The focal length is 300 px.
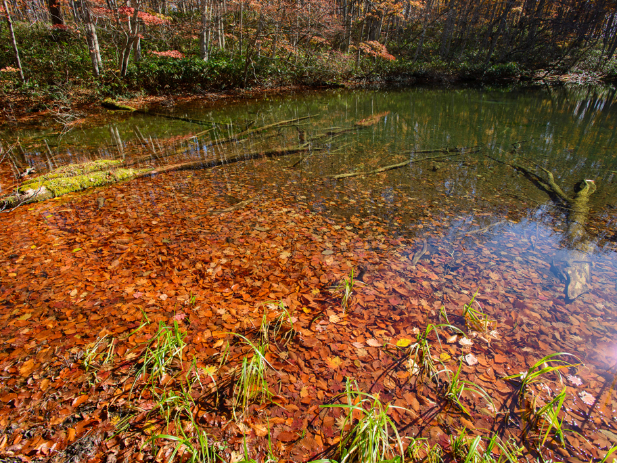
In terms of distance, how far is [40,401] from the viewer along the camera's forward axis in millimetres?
2052

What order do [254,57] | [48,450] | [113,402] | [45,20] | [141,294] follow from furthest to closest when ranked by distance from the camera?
[45,20], [254,57], [141,294], [113,402], [48,450]

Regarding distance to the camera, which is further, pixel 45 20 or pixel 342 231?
pixel 45 20

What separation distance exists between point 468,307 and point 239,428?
92.2 inches

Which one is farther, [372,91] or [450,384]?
[372,91]

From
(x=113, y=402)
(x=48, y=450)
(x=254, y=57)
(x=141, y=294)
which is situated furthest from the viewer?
(x=254, y=57)

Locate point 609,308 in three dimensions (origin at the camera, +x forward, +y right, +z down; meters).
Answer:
(3.36, 3.36, 0.86)

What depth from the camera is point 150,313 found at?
2.92m

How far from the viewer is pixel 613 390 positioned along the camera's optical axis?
242cm

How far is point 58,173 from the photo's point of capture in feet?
19.5

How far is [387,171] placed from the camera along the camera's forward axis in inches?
296

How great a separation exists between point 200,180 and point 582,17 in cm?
5110

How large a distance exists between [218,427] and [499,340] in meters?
2.62

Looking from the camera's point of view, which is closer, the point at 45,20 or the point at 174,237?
the point at 174,237

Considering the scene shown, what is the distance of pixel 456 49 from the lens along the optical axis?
38.1 m

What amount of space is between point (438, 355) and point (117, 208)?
533 centimetres

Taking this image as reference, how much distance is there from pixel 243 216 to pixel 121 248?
6.04 ft

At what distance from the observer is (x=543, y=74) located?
31.4 meters

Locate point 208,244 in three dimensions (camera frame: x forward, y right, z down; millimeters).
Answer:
(4205, -1420, 178)

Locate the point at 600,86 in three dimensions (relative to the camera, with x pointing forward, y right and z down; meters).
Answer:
(28.65, 27.87, -13.80)

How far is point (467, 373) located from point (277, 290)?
1.99 metres

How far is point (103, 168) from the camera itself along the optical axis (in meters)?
6.72

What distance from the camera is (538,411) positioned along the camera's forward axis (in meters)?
2.15
